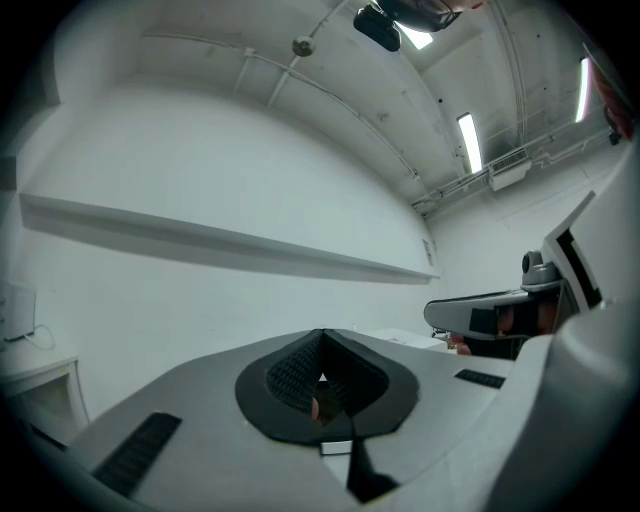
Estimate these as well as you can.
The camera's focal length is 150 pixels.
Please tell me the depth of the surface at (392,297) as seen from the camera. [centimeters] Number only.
164.8

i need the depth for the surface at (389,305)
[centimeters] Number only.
156.0

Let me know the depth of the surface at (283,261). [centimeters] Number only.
97.0

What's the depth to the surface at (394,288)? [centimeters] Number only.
172.5

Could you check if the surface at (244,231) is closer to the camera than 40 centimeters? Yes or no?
No.

